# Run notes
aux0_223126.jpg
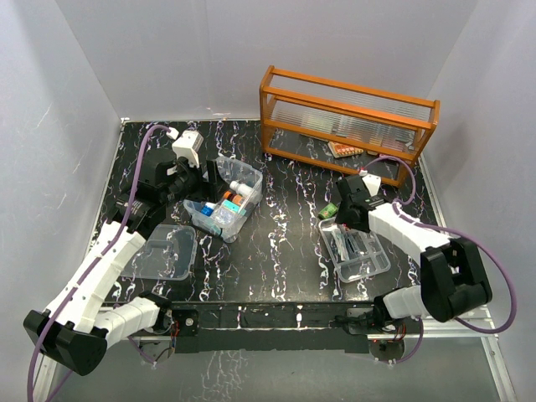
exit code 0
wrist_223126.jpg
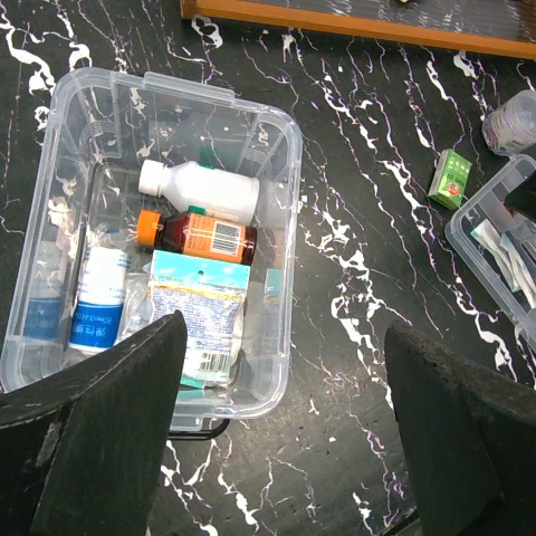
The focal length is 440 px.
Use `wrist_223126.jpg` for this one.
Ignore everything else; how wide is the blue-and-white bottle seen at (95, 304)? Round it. about 3 centimeters
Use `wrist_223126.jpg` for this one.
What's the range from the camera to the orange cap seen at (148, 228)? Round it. about 36 centimeters
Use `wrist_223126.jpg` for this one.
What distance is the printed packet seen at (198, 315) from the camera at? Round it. about 35 centimeters
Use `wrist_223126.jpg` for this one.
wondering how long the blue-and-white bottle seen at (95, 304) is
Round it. about 8 centimeters
